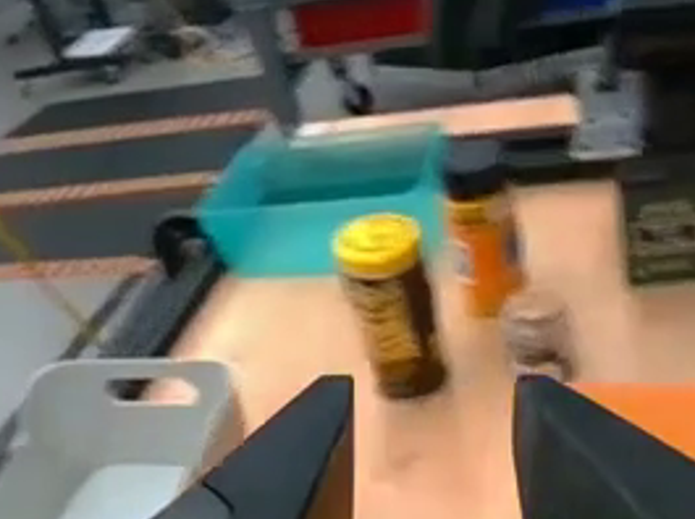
Measured across, the yellow-lidded jar at (381, 239) comes to 4 cm.
The span of the yellow-lidded jar at (381, 239) along its longest direction is 11 cm.
